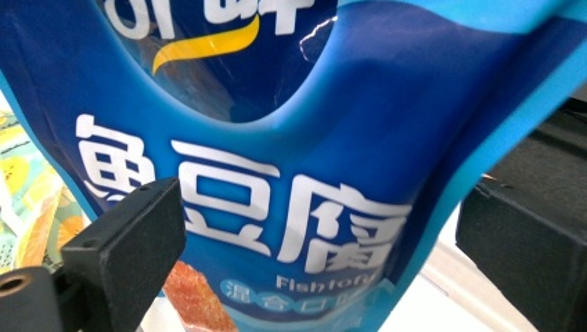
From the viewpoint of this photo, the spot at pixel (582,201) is 112cm away.
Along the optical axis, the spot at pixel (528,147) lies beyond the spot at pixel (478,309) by 112cm.
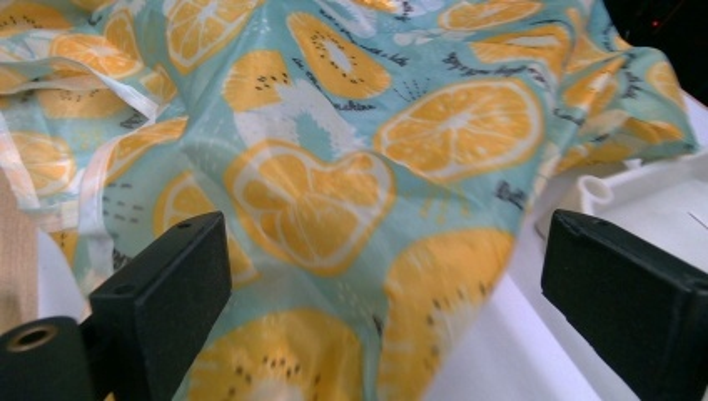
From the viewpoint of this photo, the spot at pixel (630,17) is 139cm away.
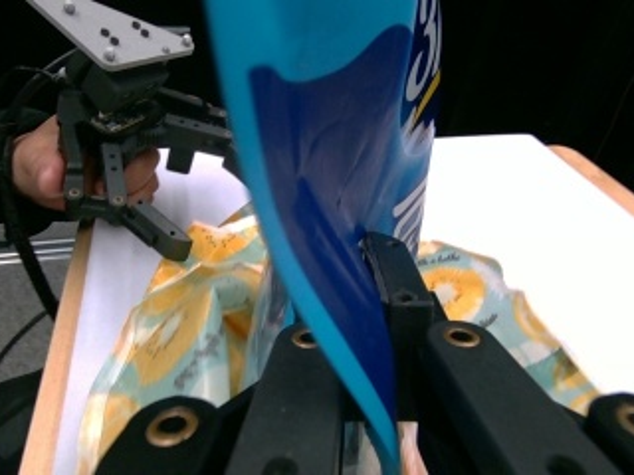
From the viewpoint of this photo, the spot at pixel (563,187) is 45cm away.
